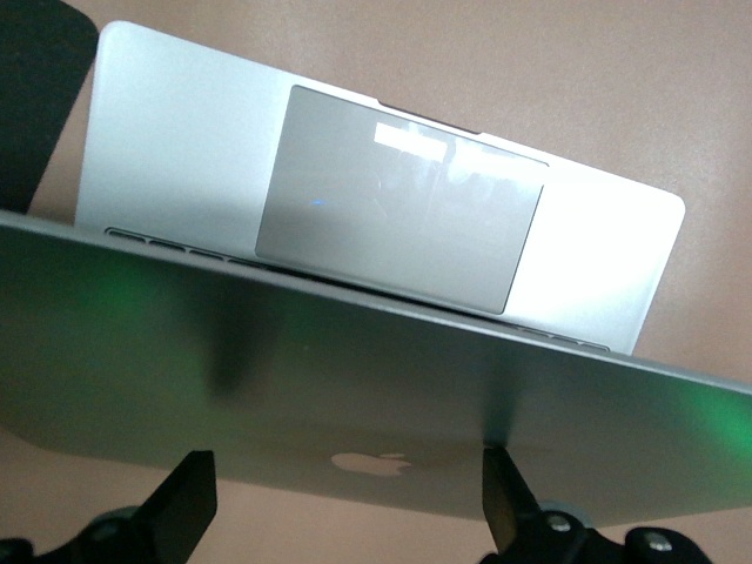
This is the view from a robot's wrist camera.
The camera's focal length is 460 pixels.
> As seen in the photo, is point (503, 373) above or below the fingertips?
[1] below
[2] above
[2]
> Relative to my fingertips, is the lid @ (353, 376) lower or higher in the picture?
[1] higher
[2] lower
[1]
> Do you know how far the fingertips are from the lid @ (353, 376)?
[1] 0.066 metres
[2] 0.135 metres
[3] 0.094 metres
[1]
